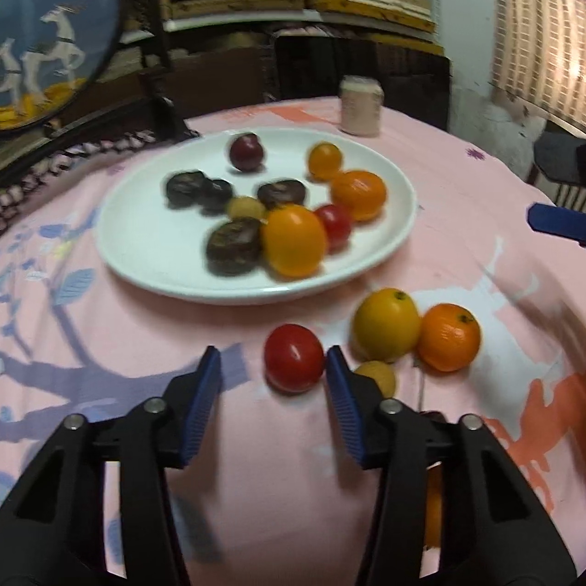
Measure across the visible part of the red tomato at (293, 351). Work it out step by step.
Physical span ~ 3.1 cm
Endpoints: (293, 324), (293, 393)
Span in pixels = 393 - 324 = 69 px
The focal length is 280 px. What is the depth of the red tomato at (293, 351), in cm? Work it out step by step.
Depth = focal length * physical span / span in pixels = 280 * 3.1 / 69 = 12.6 cm
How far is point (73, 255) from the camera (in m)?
0.209
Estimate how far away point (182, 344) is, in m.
0.151
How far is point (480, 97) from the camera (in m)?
0.935
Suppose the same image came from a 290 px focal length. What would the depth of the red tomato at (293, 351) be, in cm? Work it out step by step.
Depth = focal length * physical span / span in pixels = 290 * 3.1 / 69 = 13.0 cm
